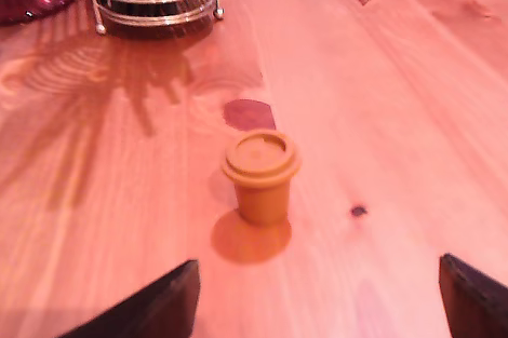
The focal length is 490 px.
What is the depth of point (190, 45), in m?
0.328
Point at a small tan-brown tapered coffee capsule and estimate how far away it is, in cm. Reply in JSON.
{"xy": [262, 164], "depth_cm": 17.7}
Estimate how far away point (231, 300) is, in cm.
16.8
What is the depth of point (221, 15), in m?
0.363
